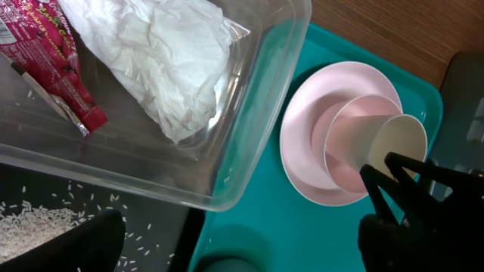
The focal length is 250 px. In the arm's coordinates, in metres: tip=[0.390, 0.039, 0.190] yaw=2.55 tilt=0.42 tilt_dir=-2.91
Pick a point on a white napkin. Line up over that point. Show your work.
White napkin: at (160, 40)
Going straight down, the gripper lands at: (192, 141)
Offset right in the picture ≈ -0.029 m
Offset up in the picture ≈ 0.099 m
Picture right, in the arm's axes = (cos(yaw), sin(yaw)) = (cos(2.55), sin(2.55)) = (-0.830, 0.558)
Picture up, in the arm's axes = (-sin(yaw), cos(yaw)) = (-0.558, -0.830)
Move = offset right × picture right + offset up × picture up = -0.029 × (-0.830, 0.558) + 0.099 × (-0.558, -0.830) = (-0.031, -0.098) m
New position = tip + move = (0.390, 0.039) + (-0.031, -0.098) = (0.359, -0.059) m
Length of the move = √((-0.031)² + (-0.098)²) = 0.103 m
Lined up before the move (within 0.02 m)? 0.103 ≥ 0.02, so no
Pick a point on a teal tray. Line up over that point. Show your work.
Teal tray: at (291, 234)
Going straight down, the gripper lands at: (192, 141)
Offset right in the picture ≈ 0.131 m
Offset up in the picture ≈ -0.138 m
Picture right, in the arm's axes = (cos(yaw), sin(yaw)) = (cos(2.55), sin(2.55)) = (-0.830, 0.558)
Picture up, in the arm's axes = (-sin(yaw), cos(yaw)) = (-0.558, -0.830)
Move = offset right × picture right + offset up × picture up = 0.131 × (-0.830, 0.558) + (-0.138) × (-0.558, -0.830) = (-0.032, 0.188) m
New position = tip + move = (0.390, 0.039) + (-0.032, 0.188) = (0.358, 0.227) m
Length of the move = √((-0.032)² + 0.188²) = 0.191 m
Lined up before the move (within 0.02 m)? 0.191 ≥ 0.02, so no
